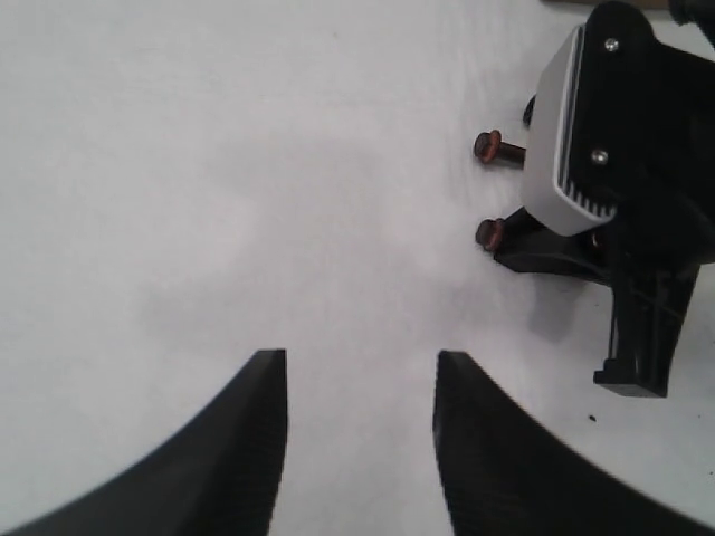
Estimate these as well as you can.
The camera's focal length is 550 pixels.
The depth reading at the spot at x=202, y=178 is 12.9 inches.
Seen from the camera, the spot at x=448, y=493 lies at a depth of 4.2 inches.
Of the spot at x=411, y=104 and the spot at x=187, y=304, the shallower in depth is the spot at x=187, y=304.
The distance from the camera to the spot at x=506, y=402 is 3.7 inches.
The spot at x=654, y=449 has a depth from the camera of 12.3 inches.
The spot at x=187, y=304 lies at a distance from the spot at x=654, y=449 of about 10.7 inches.
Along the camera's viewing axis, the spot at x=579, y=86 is 8.3 inches out.
